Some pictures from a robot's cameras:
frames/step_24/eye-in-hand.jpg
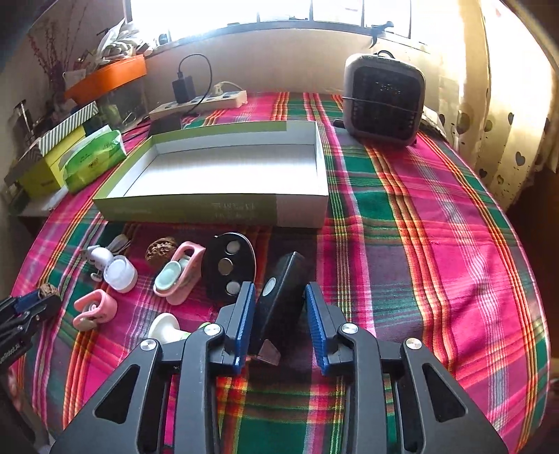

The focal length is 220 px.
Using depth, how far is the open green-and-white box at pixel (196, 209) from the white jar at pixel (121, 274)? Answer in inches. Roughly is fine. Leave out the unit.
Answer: 3
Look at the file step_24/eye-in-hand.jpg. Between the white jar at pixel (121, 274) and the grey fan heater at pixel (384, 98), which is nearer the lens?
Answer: white jar
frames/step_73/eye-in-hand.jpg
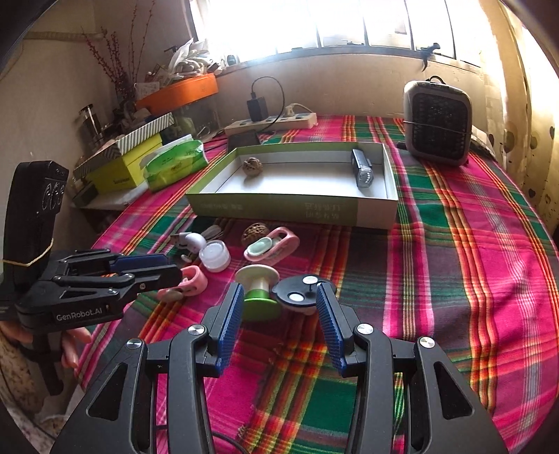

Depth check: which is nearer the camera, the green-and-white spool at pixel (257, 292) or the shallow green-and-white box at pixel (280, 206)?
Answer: green-and-white spool
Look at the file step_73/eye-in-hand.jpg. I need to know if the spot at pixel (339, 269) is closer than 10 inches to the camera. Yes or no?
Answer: Yes
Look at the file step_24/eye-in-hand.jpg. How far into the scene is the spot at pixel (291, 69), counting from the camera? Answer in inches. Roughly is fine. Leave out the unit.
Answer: 18
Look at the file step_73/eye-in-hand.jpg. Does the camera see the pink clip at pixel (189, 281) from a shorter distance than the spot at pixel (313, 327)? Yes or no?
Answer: No
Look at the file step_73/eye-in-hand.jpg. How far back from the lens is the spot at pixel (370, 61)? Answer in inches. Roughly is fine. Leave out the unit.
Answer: 16
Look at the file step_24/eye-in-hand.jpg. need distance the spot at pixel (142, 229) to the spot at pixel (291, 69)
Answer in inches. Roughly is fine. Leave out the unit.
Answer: 22
